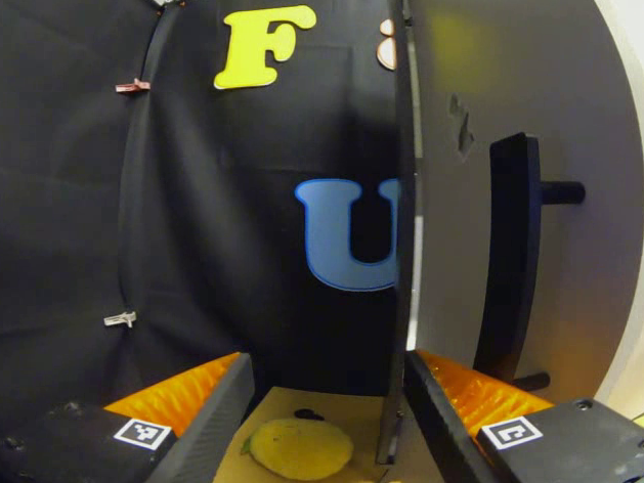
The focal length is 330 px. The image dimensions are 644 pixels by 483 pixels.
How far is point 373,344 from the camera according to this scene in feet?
2.712

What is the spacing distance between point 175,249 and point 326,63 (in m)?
0.697

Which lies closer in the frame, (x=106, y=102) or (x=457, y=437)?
(x=457, y=437)

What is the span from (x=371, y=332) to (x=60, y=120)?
3.164ft

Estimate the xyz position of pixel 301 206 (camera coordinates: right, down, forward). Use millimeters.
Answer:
(-50, -98, 796)

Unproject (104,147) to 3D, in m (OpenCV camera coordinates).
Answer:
(-0.566, -0.254, 0.679)

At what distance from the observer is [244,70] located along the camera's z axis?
759 mm

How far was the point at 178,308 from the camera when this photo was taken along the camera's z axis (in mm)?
847

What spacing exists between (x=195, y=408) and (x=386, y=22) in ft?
3.284

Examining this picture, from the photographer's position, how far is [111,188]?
28.43 inches

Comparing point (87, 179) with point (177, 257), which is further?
point (177, 257)

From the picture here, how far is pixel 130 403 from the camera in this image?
9.0 cm

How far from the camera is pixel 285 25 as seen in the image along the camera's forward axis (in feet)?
2.409

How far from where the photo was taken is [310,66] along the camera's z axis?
747 millimetres

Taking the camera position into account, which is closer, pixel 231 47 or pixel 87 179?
pixel 87 179

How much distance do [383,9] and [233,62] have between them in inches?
18.59

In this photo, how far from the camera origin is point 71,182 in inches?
23.13

